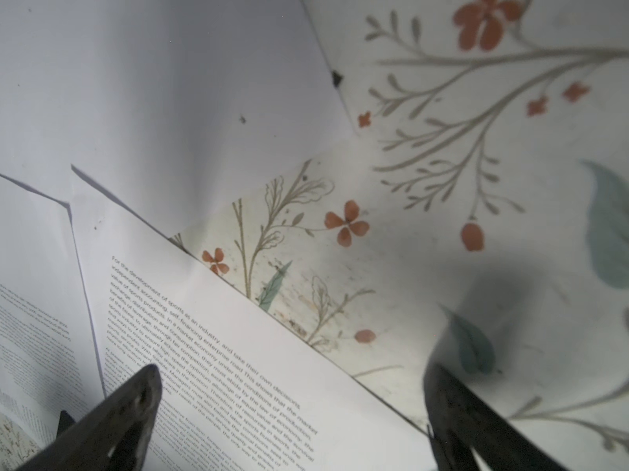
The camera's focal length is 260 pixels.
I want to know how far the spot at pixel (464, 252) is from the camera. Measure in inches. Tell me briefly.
Looking through the camera, the spot at pixel (464, 252) is about 3.2 in away.

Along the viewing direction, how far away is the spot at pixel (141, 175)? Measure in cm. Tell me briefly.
The distance from the camera to the spot at pixel (141, 175) is 11.2 cm.

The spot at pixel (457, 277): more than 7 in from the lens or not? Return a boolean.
false

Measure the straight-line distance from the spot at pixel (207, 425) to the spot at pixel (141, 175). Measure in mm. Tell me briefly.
From the spot at pixel (207, 425) to the spot at pixel (141, 175) it is 149 mm.

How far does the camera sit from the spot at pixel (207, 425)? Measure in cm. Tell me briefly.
The spot at pixel (207, 425) lies at roughly 16.6 cm from the camera.

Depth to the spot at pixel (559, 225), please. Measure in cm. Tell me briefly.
The camera sees the spot at pixel (559, 225) at a depth of 7.1 cm.

